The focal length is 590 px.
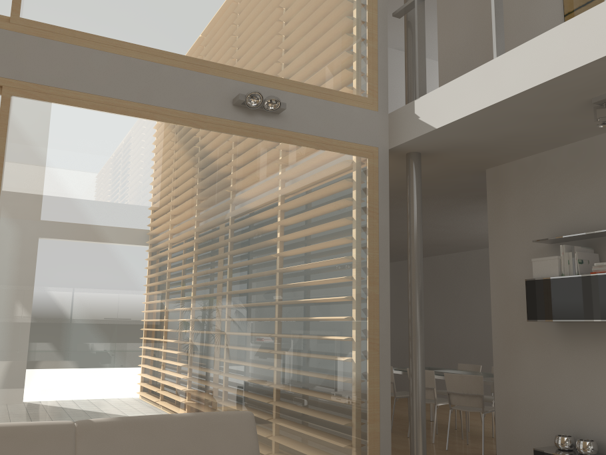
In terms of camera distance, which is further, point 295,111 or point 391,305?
point 391,305

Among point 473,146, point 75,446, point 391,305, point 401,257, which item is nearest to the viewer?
point 75,446

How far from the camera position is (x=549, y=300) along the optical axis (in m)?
4.21

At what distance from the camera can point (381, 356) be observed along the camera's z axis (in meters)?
4.44

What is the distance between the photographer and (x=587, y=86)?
11.3ft

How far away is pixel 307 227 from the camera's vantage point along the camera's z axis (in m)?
4.30

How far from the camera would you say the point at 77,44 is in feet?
12.2

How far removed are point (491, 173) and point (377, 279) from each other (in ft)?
5.17

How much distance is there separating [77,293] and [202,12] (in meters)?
2.10

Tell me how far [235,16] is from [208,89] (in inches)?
24.7

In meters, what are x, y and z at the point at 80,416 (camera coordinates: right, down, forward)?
(-1.28, 1.09, 3.42)

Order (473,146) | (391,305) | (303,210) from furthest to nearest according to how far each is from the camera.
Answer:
(391,305) > (473,146) > (303,210)

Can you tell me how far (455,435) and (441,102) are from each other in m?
4.72

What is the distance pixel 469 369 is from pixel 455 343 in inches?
103

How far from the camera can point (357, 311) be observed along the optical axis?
4398mm

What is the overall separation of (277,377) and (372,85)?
2.40 m

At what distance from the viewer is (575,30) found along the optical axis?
325 centimetres

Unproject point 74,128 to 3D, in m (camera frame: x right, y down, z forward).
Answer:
(-1.41, -0.61, 3.63)

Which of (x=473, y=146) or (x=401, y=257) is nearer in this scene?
(x=473, y=146)

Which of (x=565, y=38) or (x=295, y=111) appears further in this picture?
(x=295, y=111)

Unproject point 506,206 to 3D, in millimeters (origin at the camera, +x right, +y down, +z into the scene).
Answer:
(1736, -176, 5034)

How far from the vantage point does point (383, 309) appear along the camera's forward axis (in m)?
4.51

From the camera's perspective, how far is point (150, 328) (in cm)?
368
